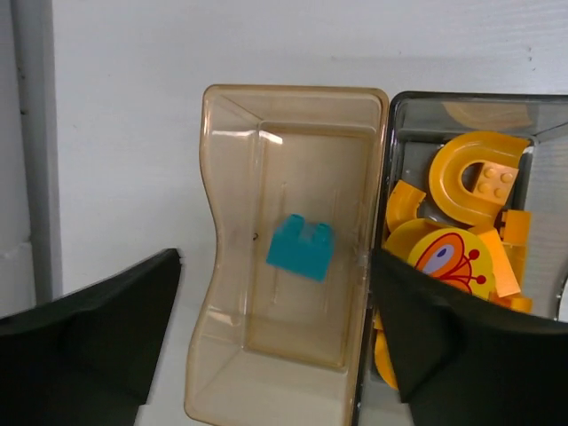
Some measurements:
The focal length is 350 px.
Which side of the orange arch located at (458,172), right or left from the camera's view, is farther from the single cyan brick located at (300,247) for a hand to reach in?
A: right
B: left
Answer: A: right
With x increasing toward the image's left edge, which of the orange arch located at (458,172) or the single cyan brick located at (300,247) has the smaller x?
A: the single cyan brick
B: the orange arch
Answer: B: the orange arch
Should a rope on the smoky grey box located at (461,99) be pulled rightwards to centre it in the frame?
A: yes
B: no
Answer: B: no
